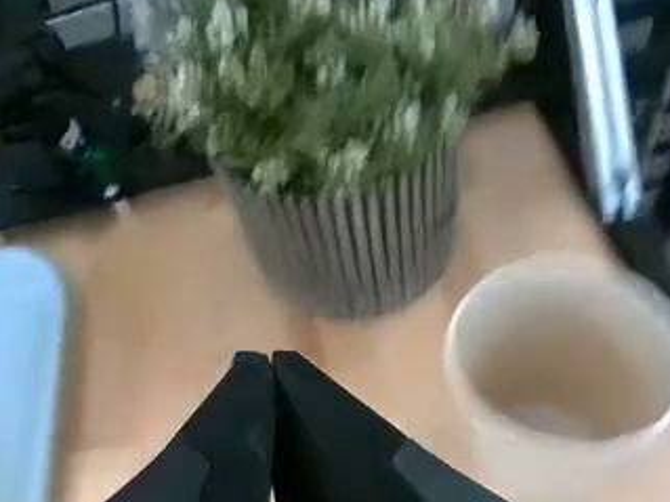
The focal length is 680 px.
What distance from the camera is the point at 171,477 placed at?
0.204 feet

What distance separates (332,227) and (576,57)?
7.80 inches

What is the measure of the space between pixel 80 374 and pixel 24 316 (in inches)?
2.82

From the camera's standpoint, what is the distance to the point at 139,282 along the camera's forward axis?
1.492ft

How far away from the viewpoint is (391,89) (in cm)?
28.0

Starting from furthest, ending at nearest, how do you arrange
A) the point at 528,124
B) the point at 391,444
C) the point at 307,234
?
1. the point at 528,124
2. the point at 307,234
3. the point at 391,444

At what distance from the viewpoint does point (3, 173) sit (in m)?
0.500

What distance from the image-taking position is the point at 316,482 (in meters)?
0.076

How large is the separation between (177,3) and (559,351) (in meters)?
0.234

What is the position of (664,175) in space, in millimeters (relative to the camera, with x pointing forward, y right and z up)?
(590, 253, 59)

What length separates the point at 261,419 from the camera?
0.256ft

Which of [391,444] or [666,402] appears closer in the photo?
[391,444]

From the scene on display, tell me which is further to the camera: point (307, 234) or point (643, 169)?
point (643, 169)

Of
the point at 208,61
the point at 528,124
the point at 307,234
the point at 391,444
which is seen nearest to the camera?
the point at 391,444

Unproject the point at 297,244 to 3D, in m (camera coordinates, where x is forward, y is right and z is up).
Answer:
(0.353, -0.021, 0.003)

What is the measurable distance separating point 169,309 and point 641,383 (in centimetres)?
26.7

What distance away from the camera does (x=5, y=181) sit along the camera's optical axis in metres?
0.496

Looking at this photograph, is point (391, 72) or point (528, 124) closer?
point (391, 72)

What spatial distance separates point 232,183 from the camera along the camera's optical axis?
13.36 inches

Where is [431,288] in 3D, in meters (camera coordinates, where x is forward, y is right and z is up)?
(0.422, 0.055, -0.023)

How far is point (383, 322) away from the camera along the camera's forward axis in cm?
41.1

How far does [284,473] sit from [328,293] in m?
0.300

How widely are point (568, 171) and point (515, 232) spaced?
61 mm
